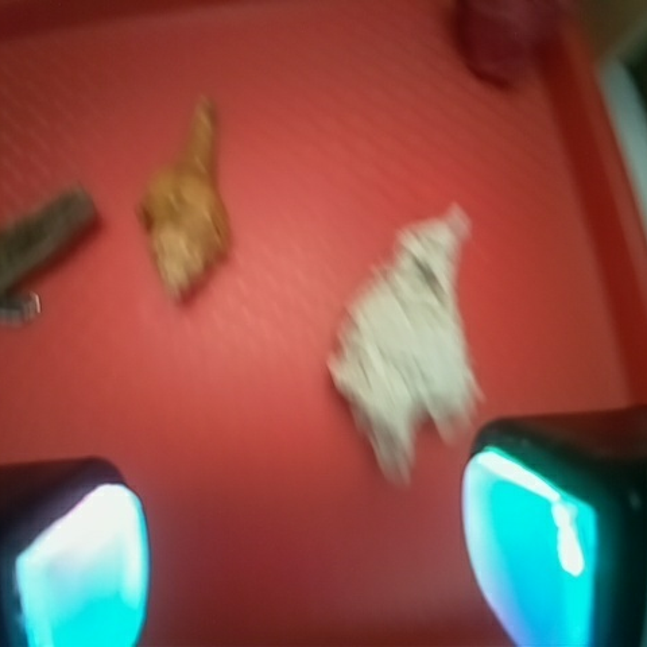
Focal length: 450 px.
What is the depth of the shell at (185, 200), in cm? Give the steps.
Actual span ≈ 2.8 cm
Edge pixels: (141, 207), (220, 196)
Span in pixels = √((220 - 141)² + (207 - 196)²) = 80 px
Depth = focal length · actual span / span in pixels = 450 · 2.8 / 80 = 15.8 cm
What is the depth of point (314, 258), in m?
0.179
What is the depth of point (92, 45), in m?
0.182
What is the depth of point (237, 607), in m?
0.160
